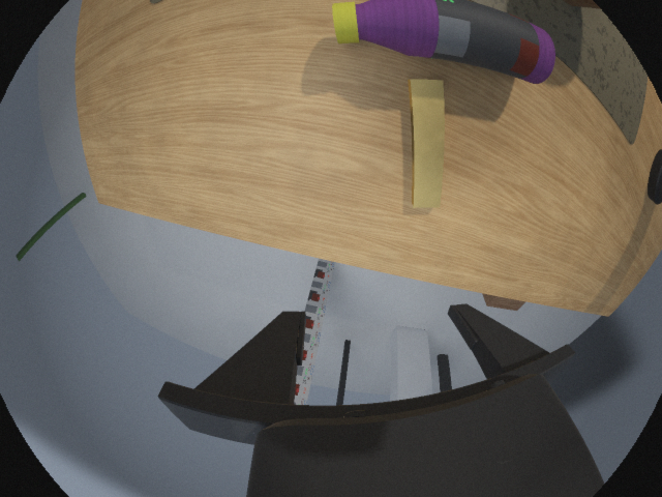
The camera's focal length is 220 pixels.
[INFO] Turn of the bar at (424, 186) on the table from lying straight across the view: 81°
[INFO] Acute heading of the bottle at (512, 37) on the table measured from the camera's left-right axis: 5°
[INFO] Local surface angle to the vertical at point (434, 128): 90°
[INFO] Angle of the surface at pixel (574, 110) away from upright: 90°
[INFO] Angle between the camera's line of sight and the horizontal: 50°
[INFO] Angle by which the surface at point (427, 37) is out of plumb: 52°
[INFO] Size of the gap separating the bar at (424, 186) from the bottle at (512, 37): 0.6 inches
